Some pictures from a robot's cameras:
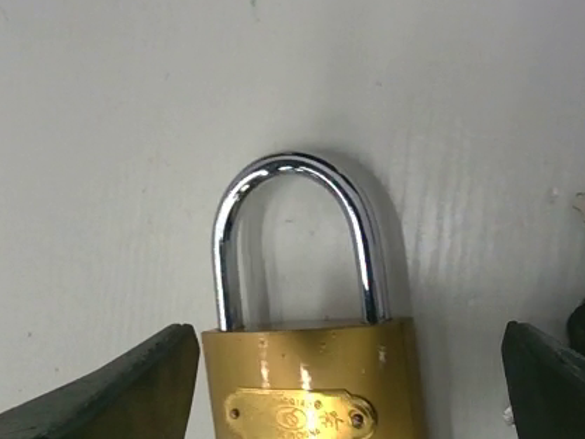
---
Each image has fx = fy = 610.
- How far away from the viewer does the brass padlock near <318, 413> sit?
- 160mm.
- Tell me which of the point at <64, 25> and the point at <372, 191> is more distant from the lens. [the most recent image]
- The point at <64, 25>.
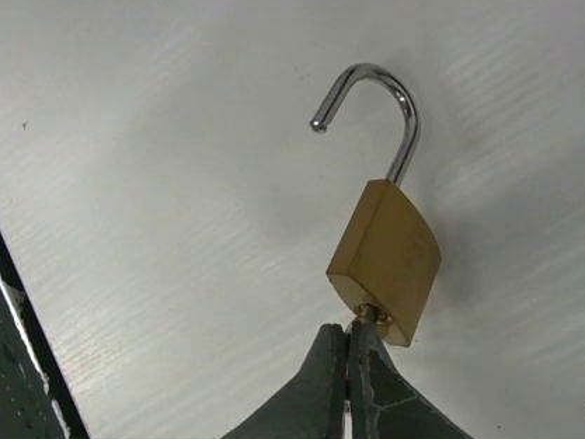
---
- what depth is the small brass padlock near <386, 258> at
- 156mm.
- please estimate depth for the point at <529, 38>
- 173mm.
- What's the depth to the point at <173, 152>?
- 225mm.
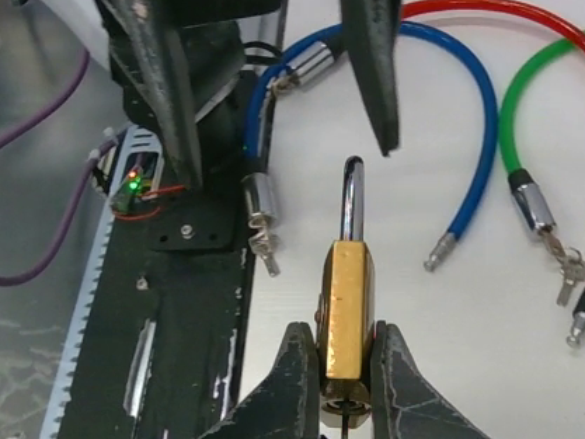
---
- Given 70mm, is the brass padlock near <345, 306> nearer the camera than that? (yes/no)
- No.
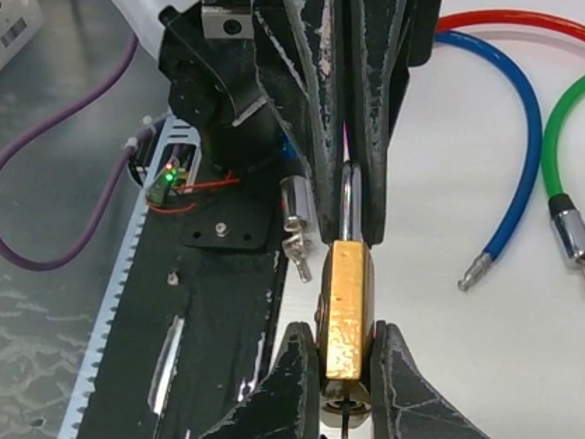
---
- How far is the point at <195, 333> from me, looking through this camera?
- 440mm.
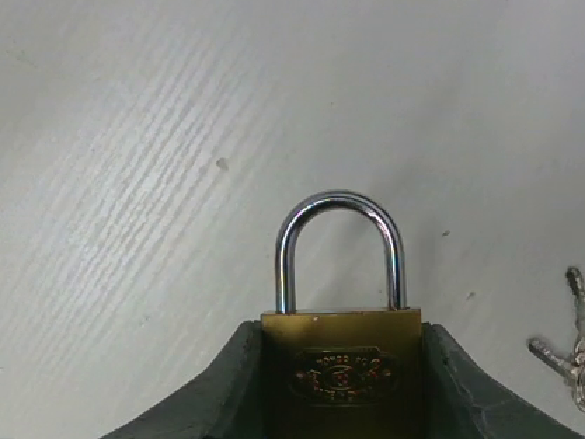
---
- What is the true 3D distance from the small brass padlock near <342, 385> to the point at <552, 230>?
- 89mm.
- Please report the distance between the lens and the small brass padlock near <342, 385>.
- 130mm.
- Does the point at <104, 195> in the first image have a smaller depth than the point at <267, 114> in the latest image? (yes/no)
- No.
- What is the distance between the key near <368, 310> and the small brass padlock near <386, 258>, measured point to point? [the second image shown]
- 14mm.
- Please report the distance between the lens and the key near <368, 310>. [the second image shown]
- 153mm.
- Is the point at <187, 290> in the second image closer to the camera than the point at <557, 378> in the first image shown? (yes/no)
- No.
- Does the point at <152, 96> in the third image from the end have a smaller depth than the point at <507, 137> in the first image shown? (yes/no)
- No.
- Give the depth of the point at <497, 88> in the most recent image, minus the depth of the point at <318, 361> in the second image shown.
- 65mm.
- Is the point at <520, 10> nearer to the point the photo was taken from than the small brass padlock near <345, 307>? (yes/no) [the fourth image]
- No.
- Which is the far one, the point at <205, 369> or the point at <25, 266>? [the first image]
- The point at <25, 266>.
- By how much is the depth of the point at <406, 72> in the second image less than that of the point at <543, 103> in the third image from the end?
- 323mm.
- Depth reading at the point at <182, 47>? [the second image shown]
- 224mm.
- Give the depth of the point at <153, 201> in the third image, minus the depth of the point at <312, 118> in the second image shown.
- 308mm.
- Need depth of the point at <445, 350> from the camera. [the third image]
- 400mm.
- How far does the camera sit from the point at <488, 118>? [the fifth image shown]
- 178mm.
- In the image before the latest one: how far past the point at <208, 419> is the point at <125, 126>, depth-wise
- 170mm.
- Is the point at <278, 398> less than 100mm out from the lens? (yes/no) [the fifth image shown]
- No.
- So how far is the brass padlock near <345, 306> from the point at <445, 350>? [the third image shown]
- 298mm.
